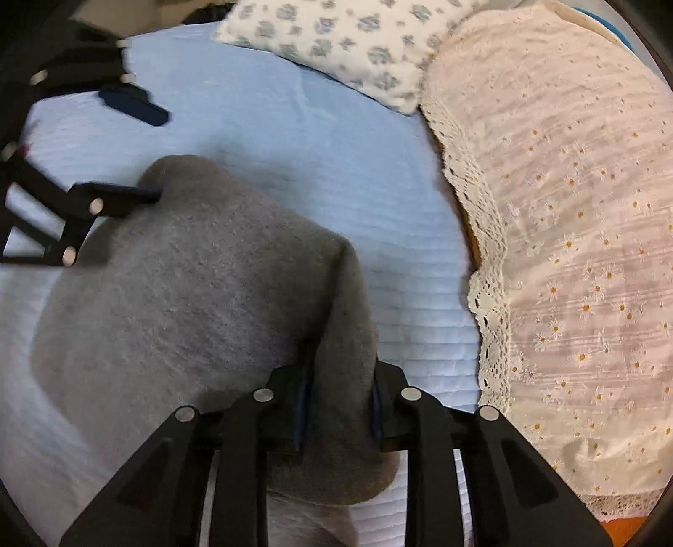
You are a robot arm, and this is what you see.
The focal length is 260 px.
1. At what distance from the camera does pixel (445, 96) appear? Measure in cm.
29.5 centimeters
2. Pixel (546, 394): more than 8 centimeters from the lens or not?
Yes
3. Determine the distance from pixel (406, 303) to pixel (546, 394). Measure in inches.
7.2 inches
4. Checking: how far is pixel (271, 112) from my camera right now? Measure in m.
0.273 meters
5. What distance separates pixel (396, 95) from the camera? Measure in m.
0.338 meters
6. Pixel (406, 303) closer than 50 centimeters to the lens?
Yes
